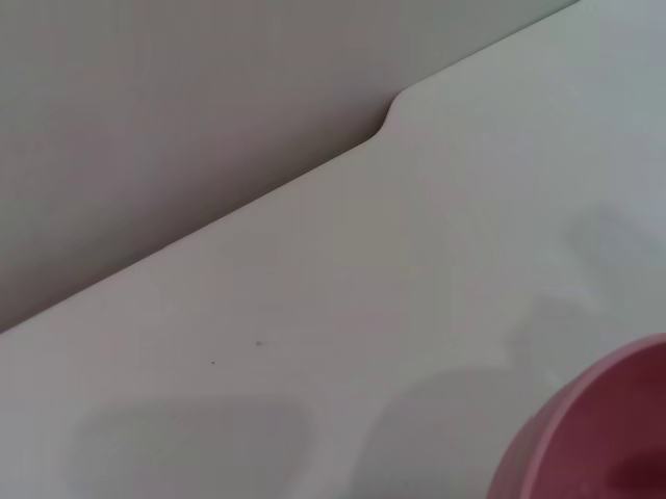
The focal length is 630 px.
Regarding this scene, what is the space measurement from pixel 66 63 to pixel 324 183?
0.167 metres

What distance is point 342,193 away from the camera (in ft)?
1.260

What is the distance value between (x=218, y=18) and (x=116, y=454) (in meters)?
0.204

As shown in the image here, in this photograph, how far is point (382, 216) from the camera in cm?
37.4

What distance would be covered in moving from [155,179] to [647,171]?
307 mm

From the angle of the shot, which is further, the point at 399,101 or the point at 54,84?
the point at 399,101

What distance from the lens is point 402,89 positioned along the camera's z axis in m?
0.449

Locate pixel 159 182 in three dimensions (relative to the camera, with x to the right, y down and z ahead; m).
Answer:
(-0.091, -0.038, 0.349)

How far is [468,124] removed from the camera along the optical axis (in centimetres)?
43.0

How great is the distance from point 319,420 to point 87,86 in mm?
181

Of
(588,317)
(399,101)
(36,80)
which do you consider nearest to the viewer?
(36,80)

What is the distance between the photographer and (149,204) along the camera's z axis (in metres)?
0.356

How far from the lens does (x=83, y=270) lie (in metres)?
0.357

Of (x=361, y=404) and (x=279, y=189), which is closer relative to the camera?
(x=361, y=404)

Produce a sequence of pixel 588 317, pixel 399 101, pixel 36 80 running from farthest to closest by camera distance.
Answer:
1. pixel 399 101
2. pixel 588 317
3. pixel 36 80

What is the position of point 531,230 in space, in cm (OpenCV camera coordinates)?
(12.0, -1.3, 37.4)

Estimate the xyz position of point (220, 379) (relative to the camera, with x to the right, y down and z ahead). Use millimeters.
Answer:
(-50, 61, 302)

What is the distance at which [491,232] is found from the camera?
1.216ft

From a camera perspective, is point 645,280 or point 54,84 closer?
point 54,84

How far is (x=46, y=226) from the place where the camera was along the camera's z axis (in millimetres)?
318

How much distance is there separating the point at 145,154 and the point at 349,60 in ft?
0.458

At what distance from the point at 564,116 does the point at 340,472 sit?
29.5cm

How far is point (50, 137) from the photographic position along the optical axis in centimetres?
28.4
